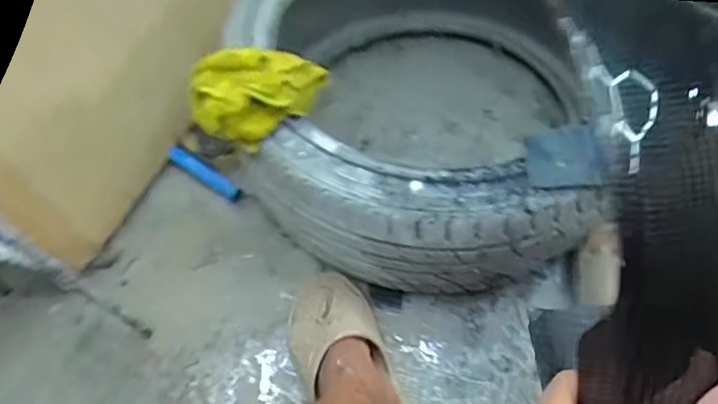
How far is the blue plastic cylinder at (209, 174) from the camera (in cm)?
92.0
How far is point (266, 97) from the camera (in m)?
0.638
